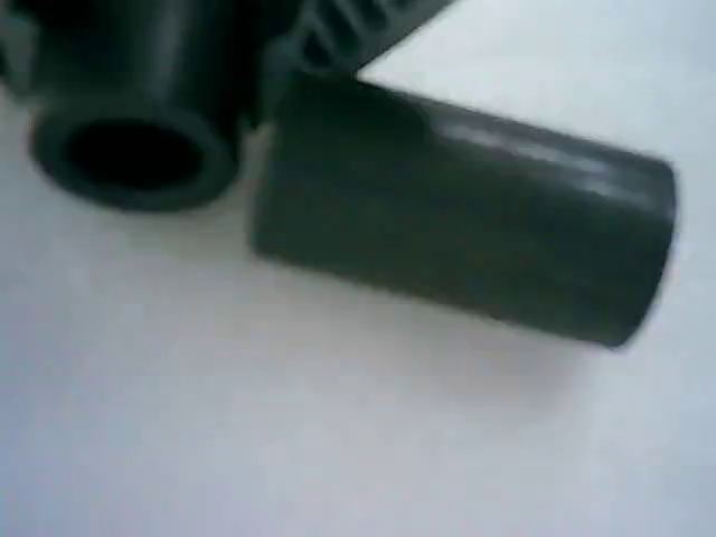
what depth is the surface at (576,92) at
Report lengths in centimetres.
Approximately 12 cm.

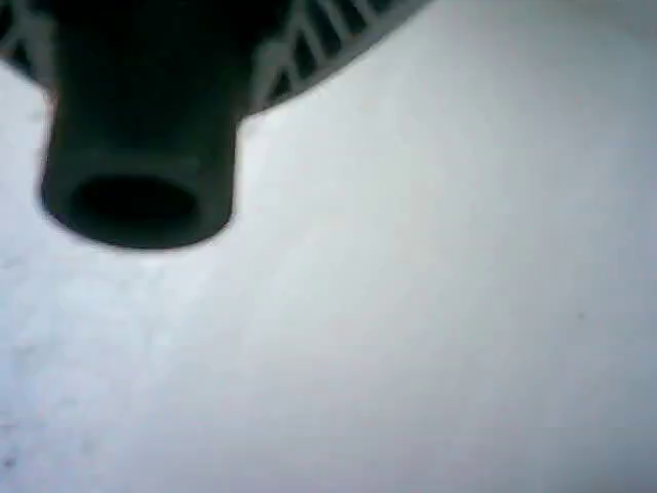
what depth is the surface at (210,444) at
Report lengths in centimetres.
Approximately 25 cm.

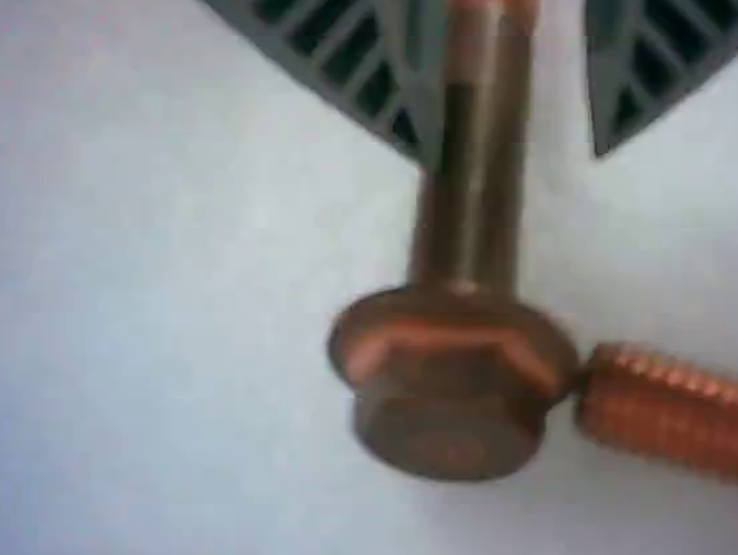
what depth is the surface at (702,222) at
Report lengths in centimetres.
Approximately 13 cm.

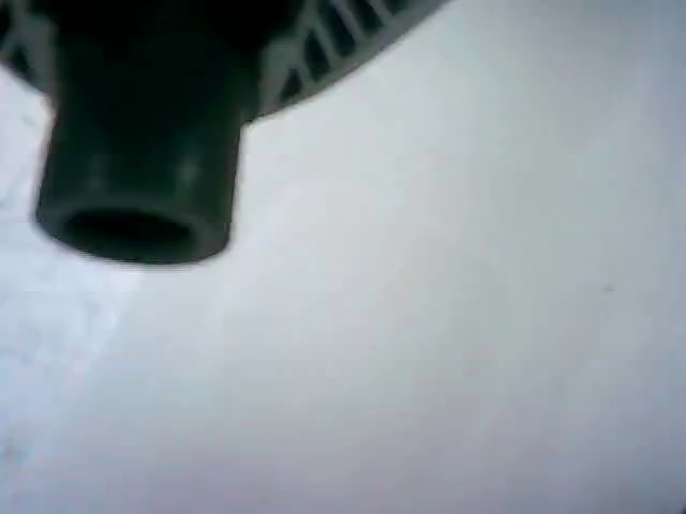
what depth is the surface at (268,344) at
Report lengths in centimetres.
Approximately 23 cm.

